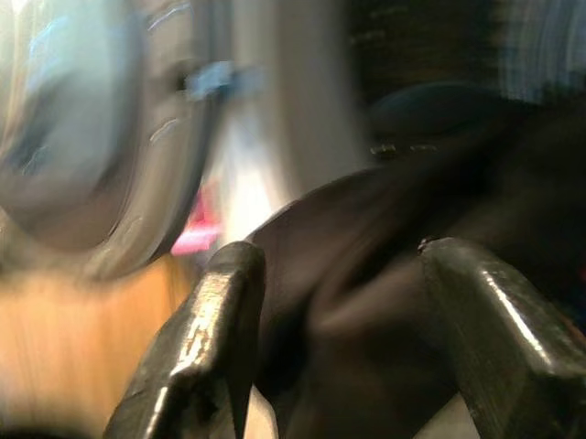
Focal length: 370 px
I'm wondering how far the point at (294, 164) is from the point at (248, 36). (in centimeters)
approx. 8.4 centimeters
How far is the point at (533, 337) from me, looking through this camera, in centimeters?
approx. 6.0 centimeters
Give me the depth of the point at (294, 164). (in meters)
approx. 0.233 meters
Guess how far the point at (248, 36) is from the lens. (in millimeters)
approx. 227 millimeters
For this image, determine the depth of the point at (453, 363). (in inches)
approx. 3.4 inches
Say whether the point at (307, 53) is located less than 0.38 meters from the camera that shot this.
yes
